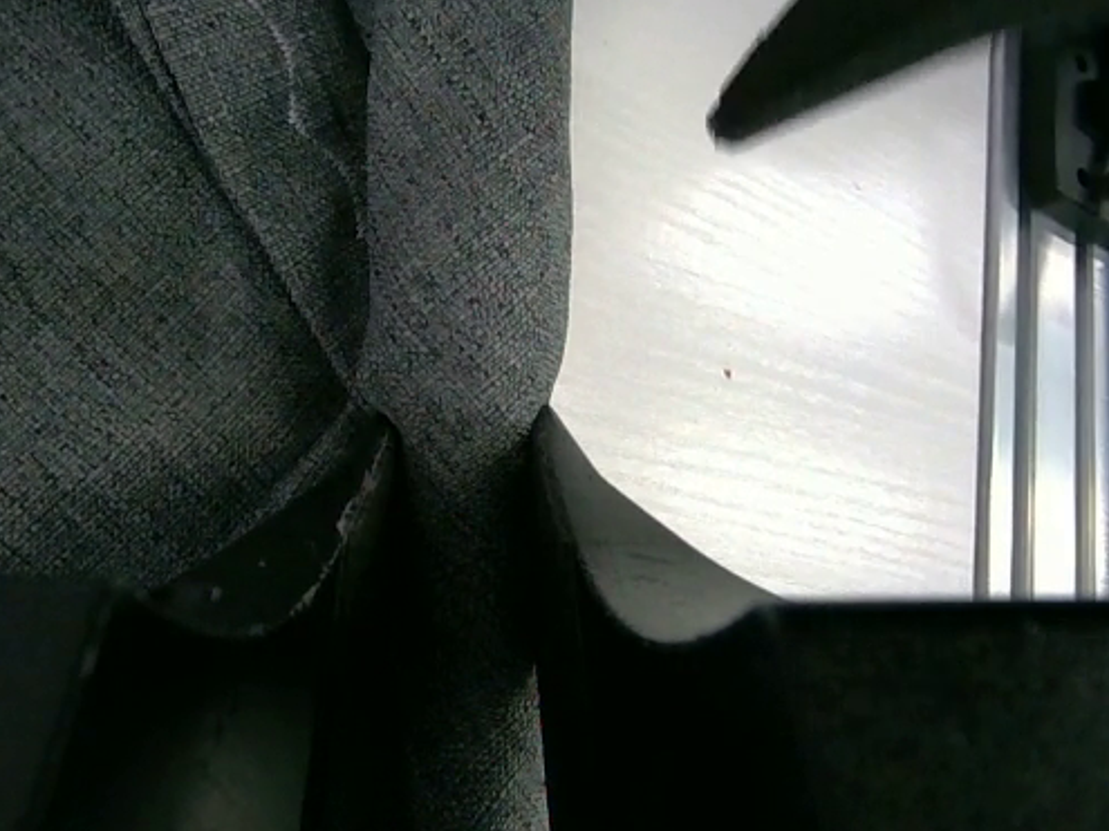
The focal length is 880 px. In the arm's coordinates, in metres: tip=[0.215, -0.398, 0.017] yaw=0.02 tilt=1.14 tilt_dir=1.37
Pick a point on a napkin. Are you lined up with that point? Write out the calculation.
Napkin: pixel (7, 227)
Going straight down, the gripper lands at: (457, 429)
Offset right in the picture ≈ -0.070 m
Offset up in the picture ≈ 0.028 m
Picture right, in the arm's axes = (cos(yaw), sin(yaw)) = (cos(0.02), sin(0.02)) = (1.000, 0.020)
Picture up, in the arm's axes = (-sin(yaw), cos(yaw)) = (-0.020, 1.000)
Move = offset right * picture right + offset up * picture up = -0.070 * (1.000, 0.020) + 0.028 * (-0.020, 1.000) = (-0.071, 0.027) m
Goal = tip + move = (0.215, -0.398) + (-0.071, 0.027) = (0.144, -0.371) m
Distance to move = sqrt((-0.071)^2 + 0.027^2) = 0.076 m
Lined up (within 0.02 m)? 0.076 >= 0.02, so no
